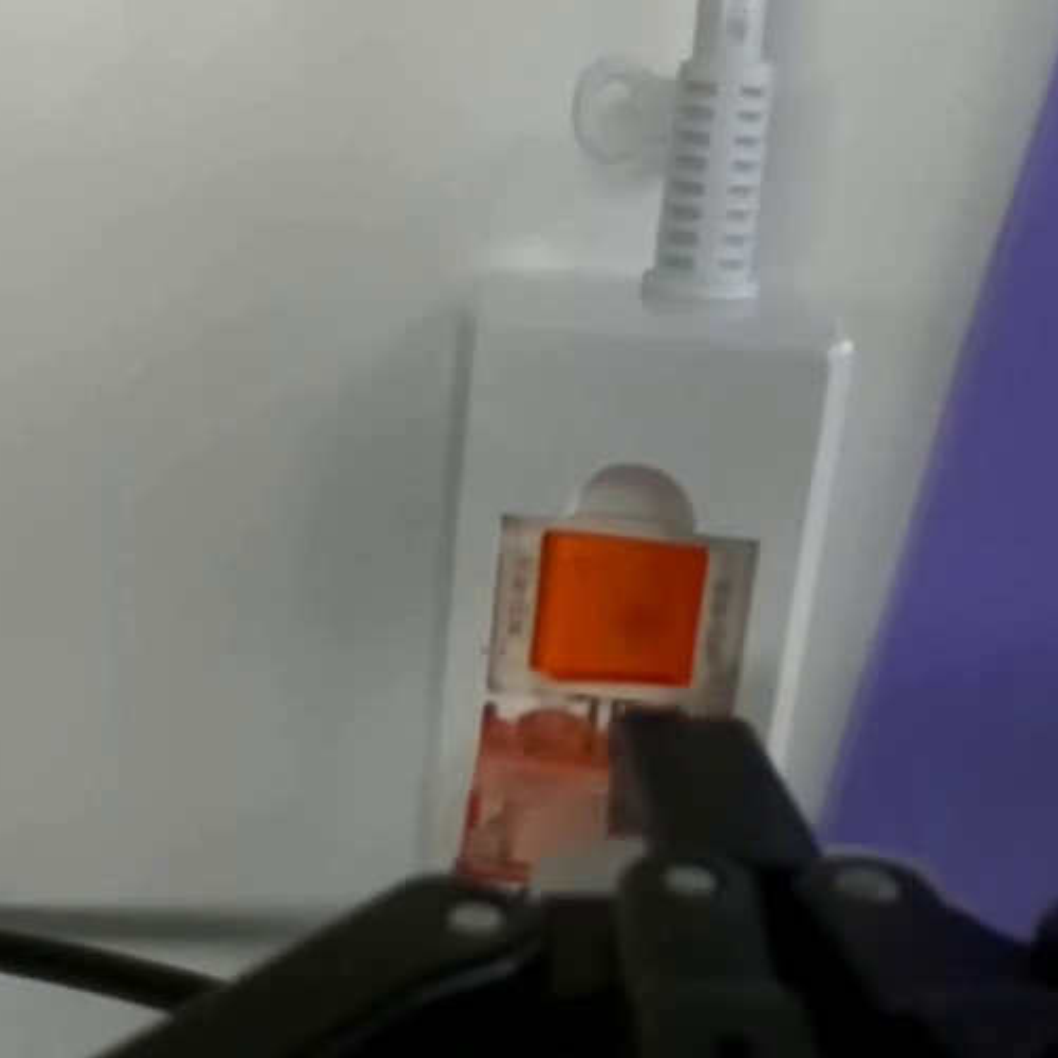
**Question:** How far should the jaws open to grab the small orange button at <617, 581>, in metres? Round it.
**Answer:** 0.02 metres

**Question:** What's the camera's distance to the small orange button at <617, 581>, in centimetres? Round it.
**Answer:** 20 centimetres

